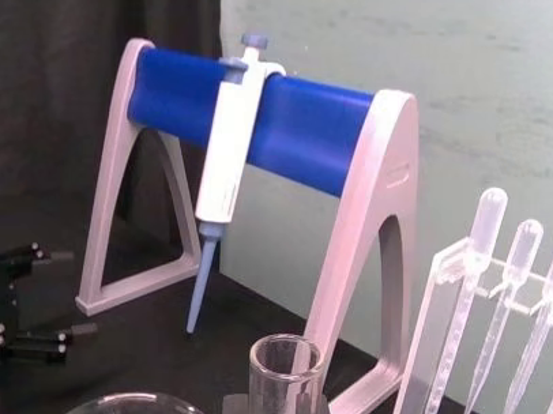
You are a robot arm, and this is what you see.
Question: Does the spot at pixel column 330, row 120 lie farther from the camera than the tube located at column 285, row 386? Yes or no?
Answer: yes

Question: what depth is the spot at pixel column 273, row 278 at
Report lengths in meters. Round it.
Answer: around 1.04 m

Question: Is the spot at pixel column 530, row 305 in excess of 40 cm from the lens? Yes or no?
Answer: no

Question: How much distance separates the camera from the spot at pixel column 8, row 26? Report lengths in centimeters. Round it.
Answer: around 72 cm

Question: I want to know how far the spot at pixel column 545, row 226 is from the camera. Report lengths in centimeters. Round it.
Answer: around 69 cm

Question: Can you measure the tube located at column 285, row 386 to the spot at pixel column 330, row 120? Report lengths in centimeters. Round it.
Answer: around 26 cm

